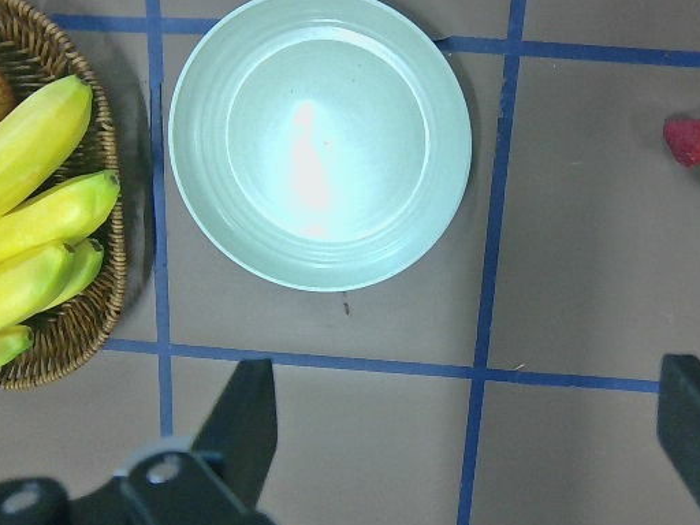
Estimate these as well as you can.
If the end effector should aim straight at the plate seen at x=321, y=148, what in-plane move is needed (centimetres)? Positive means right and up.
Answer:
[-8.4, 2.6]
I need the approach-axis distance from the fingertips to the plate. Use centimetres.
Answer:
28.3
